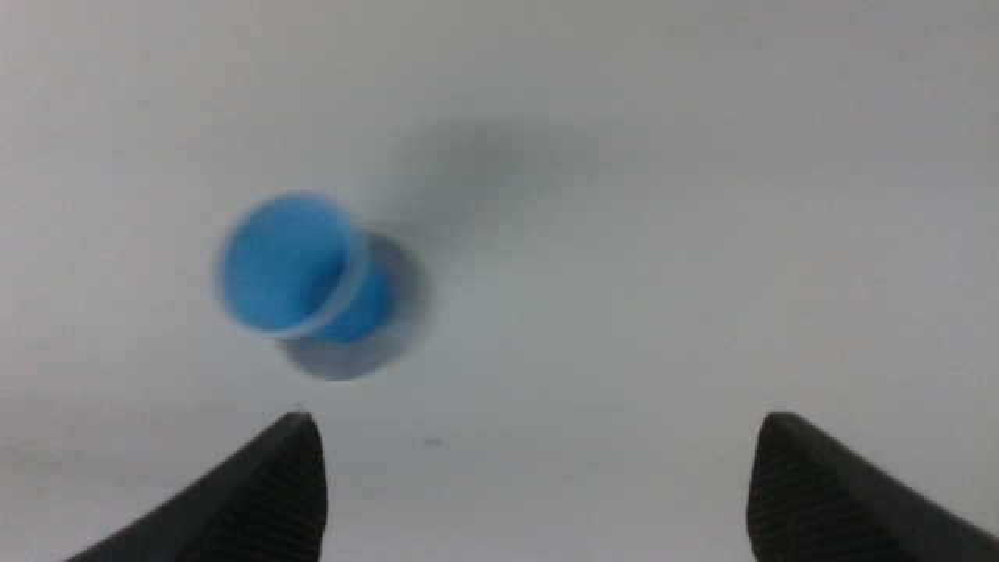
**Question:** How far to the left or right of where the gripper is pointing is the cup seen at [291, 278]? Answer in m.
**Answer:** Roughly 0.114 metres to the left for the cup seen at [291, 278].

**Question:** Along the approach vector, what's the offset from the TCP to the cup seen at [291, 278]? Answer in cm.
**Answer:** Roughly 24.2 centimetres.

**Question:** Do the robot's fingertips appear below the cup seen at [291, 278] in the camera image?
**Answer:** Yes.

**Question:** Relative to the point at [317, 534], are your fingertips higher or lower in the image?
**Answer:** The fingertips are higher in the image.

